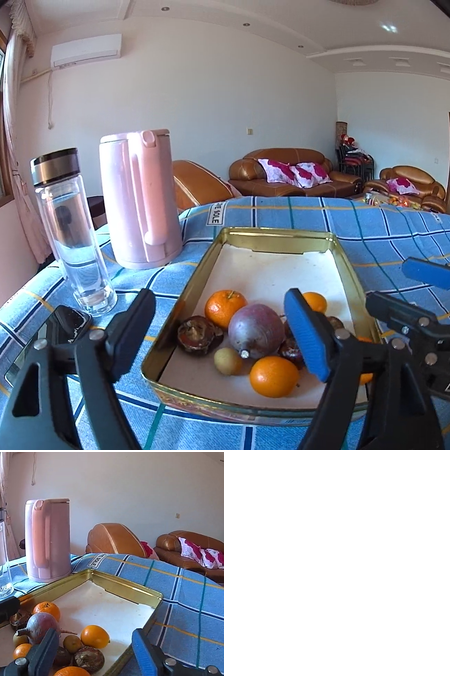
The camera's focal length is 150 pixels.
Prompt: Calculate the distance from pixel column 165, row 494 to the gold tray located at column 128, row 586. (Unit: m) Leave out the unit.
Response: 2.64

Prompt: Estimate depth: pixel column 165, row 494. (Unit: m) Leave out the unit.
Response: 2.41

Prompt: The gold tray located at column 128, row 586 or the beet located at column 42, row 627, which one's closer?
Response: beet

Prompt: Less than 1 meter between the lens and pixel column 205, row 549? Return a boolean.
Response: False

